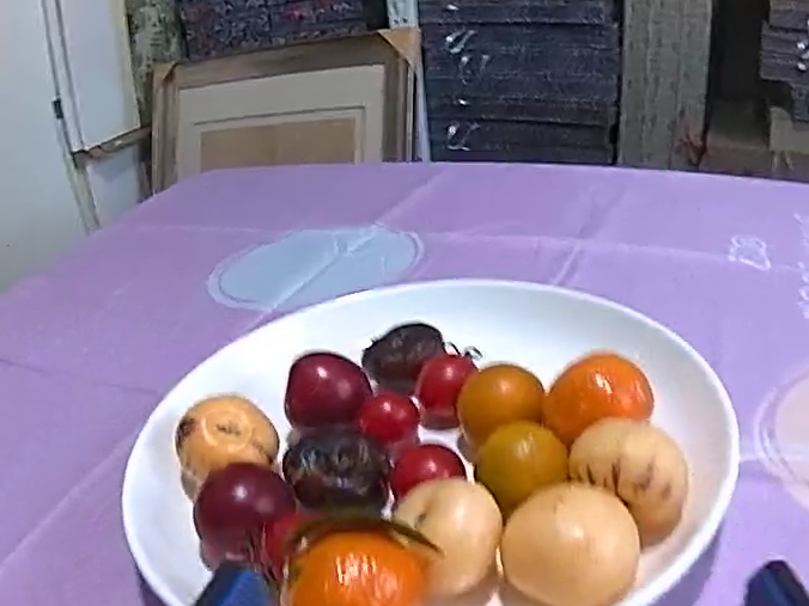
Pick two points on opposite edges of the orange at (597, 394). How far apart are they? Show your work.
Actual span ≈ 4.4 cm
Endpoints: (544, 412), (646, 378)
Span in the image = √((646 − 544)² + (412 − 378)²) = 108 px
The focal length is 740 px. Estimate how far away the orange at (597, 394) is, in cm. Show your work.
Distance = focal length × actual span / span in the image = 740 × 4.4 / 108 = 30.1 cm
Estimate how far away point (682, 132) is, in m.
1.34
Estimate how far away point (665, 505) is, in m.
0.25
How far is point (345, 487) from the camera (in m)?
0.29
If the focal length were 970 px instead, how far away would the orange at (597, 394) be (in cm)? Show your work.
Distance = focal length × actual span / span in the image = 970 × 4.4 / 108 = 39.5 cm
